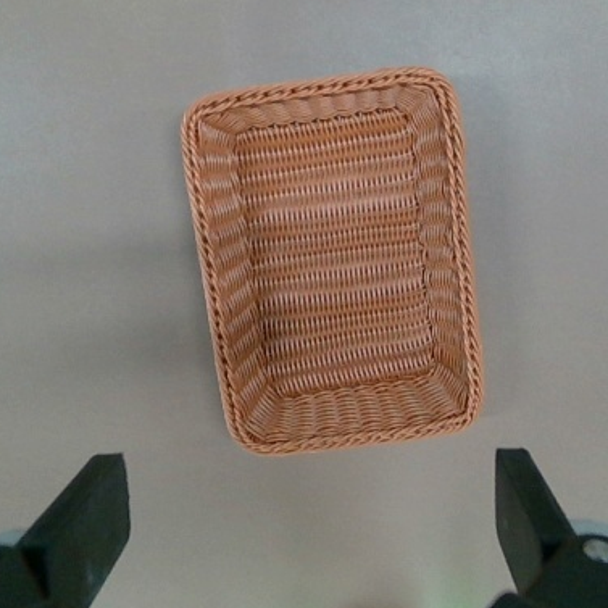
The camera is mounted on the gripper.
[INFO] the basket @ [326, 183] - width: 23.9 centimeters.
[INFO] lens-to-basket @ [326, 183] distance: 60.3 centimeters.
